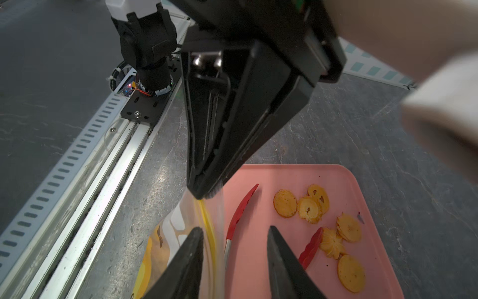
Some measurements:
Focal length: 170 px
distance from fingertips to the tray at pixel (258, 271)? Use millimetres. A rough figure will do. Leave out the unit.
Answer:
190
